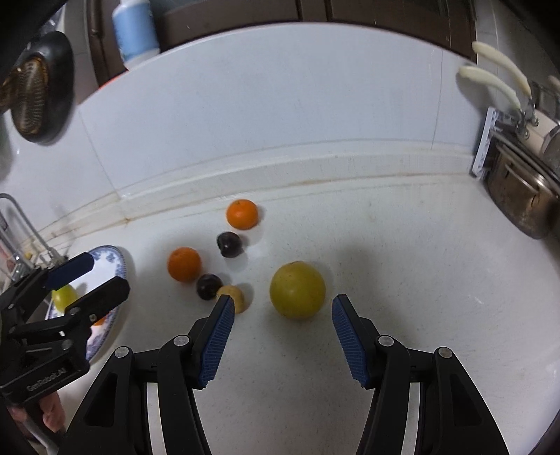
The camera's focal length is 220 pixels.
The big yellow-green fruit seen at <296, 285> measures 45 millimetres across.
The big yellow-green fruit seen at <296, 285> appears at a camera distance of 163 millimetres.
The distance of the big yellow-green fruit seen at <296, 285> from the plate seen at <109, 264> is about 291 millimetres.
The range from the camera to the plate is 252 millimetres.
